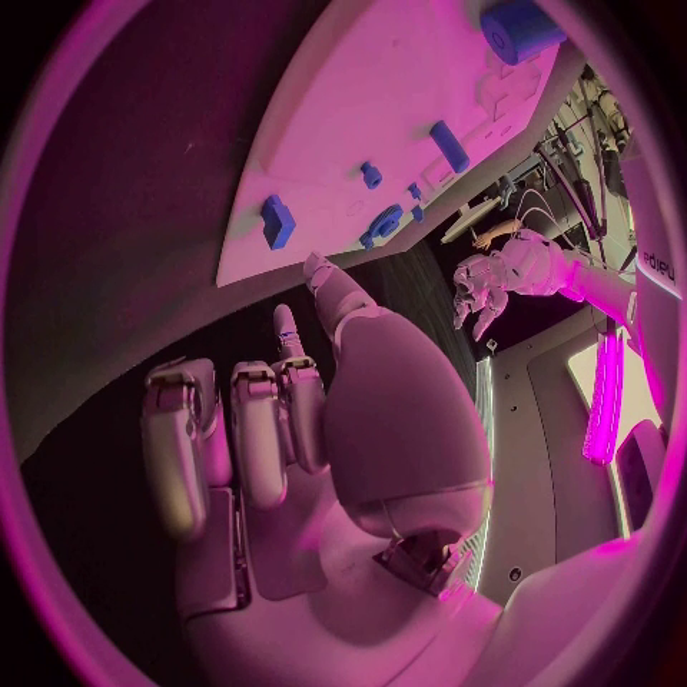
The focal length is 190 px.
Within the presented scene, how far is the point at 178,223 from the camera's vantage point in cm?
8.5

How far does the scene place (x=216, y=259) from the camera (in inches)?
5.49

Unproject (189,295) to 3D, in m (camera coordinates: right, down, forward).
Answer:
(-0.139, -0.036, 0.148)

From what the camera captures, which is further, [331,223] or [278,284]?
[278,284]

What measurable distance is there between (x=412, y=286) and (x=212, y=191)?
166.5cm

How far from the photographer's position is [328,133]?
8.0 centimetres

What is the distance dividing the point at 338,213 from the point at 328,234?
0.032 meters

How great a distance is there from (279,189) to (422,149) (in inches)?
5.88

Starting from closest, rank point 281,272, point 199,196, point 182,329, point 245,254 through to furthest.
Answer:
point 199,196, point 245,254, point 182,329, point 281,272

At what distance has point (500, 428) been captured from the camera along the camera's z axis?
57.93 inches

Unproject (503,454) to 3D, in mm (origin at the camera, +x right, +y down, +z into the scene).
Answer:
(1488, 799, 1253)

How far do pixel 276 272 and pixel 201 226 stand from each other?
0.141 m

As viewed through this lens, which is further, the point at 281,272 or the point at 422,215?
the point at 422,215

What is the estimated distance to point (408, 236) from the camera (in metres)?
0.543

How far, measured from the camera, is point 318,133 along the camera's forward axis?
3.02 inches

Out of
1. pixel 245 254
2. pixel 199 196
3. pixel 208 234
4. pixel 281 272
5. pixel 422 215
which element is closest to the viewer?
pixel 199 196

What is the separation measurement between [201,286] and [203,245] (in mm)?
48

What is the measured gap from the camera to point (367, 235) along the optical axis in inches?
11.45

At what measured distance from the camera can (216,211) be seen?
0.330 ft

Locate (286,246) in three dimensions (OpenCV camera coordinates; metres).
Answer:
(-0.053, -0.080, 0.186)

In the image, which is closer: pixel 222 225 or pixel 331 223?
pixel 222 225

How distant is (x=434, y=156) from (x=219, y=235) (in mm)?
240

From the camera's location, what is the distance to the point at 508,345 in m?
2.147
